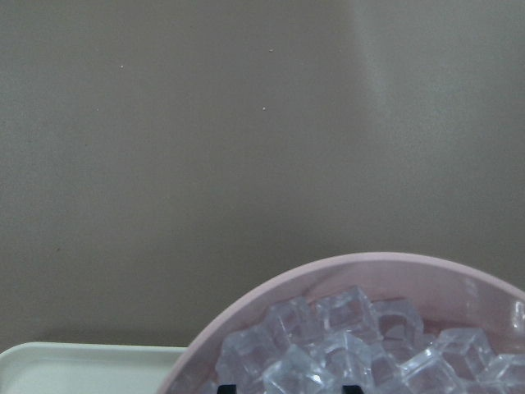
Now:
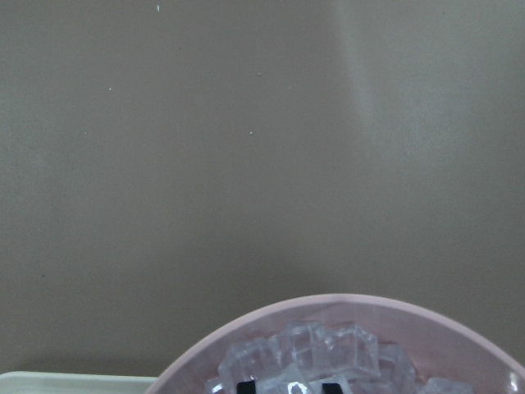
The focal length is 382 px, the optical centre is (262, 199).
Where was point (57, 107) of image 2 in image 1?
[69, 83]
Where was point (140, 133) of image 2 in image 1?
[153, 108]
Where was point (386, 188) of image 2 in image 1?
[402, 162]
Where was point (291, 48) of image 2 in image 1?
[304, 23]
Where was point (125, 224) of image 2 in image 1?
[139, 198]
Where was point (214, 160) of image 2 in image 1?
[228, 135]
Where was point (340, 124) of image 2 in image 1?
[354, 99]
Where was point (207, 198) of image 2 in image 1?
[221, 172]
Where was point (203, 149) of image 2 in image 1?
[217, 124]
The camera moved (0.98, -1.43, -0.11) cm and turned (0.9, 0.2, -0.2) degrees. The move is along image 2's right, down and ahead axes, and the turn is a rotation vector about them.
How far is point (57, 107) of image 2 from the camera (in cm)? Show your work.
Match in image 1: (69, 83)
Lens distortion: small
Without the rotation = (69, 83) rotated by (-0.9, -0.2, 0.2) degrees = (69, 89)
Parallax in y = 89 − 107 = -18 px
Pixels from centre = 89 − 199 = -110 px
Depth = (focal length × move down − pixels from centre × move ahead) ÷ parallax = (382 × (-1.43) − (-110) × (-0.11)) ÷ (-18) = (-546.26 − 12.1) ÷ (-18) = -558.36 ÷ (-18) = 31.0 cm
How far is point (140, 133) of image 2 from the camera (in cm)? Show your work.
Match in image 1: (153, 108)
Lens distortion: small
Without the rotation = (153, 108) rotated by (-0.9, -0.2, 0.2) degrees = (152, 114)
Parallax in y = 114 − 133 = -19 px
Pixels from centre = 114 − 199 = -85 px
Depth = (focal length × move down − pixels from centre × move ahead) ÷ parallax = (382 × (-1.43) − (-85) × (-0.11)) ÷ (-19) = (-546.26 − 9.35) ÷ (-19) = -555.61 ÷ (-19) = 29.2 cm
